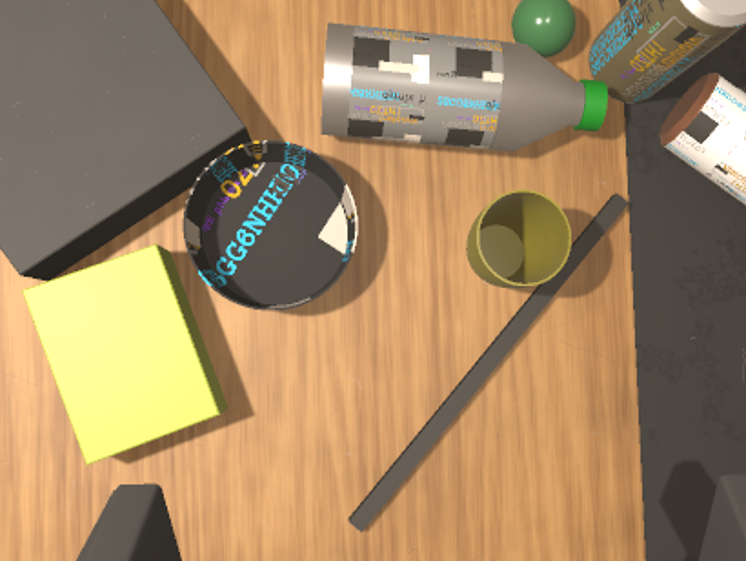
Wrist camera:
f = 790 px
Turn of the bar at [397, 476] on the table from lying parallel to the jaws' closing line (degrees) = 49
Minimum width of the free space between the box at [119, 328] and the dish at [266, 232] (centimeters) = 1.4
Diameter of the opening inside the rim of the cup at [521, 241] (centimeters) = 5.0
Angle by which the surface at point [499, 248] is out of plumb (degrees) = 90
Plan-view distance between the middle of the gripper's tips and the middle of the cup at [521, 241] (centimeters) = 12.1
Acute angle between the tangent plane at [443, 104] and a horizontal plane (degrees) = 32
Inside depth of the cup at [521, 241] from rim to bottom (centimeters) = 7.0
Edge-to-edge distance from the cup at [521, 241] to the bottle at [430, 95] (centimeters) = 3.4
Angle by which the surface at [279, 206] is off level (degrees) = 0
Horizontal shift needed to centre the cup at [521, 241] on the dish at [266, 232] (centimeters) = 13.6
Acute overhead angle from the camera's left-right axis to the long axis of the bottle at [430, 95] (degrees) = 4
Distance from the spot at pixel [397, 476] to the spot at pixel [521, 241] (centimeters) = 16.3
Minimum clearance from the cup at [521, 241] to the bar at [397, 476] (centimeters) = 1.4
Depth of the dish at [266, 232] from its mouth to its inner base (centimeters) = 3.4
